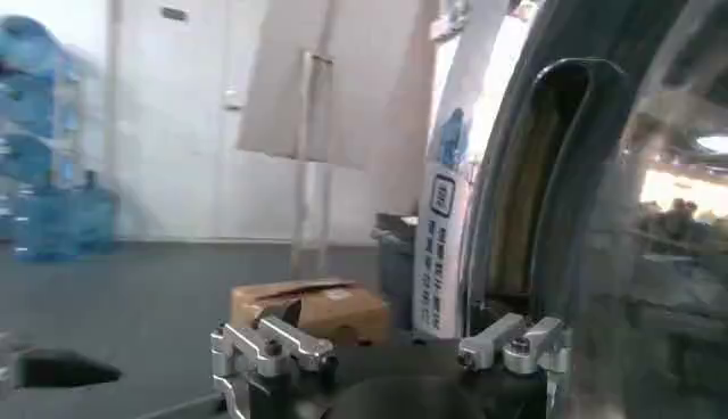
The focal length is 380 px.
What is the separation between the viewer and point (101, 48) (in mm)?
2698

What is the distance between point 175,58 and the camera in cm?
288.9

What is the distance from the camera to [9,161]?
2.26 meters

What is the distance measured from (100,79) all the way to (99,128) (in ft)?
1.15

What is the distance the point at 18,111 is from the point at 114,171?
0.64 metres

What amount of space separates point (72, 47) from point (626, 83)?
11.366 ft

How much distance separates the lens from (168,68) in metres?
2.88

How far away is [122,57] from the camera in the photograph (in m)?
2.75

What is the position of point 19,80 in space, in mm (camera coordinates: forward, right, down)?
(2265, -2113, -827)

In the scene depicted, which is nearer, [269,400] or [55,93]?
[269,400]

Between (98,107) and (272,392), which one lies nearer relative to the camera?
(272,392)

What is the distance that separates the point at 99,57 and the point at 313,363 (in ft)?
11.24

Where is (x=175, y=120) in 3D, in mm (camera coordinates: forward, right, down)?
(2920, -1503, -753)

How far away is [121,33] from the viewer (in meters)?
2.74

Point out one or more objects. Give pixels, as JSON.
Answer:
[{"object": "cardboard box", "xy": [306, 309]}]

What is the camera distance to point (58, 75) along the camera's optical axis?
237.6 centimetres

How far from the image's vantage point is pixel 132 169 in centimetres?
283.1
